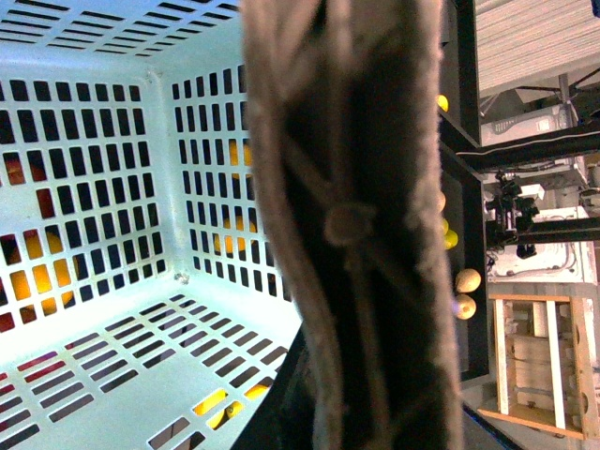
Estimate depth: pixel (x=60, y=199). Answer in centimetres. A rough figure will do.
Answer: 28 centimetres
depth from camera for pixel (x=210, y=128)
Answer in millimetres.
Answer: 298 millimetres
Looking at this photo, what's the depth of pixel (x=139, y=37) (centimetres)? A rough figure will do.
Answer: 24 centimetres
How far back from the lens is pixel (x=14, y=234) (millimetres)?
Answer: 269 millimetres
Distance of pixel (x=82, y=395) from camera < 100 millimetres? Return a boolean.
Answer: false
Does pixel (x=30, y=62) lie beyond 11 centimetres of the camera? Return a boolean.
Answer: true
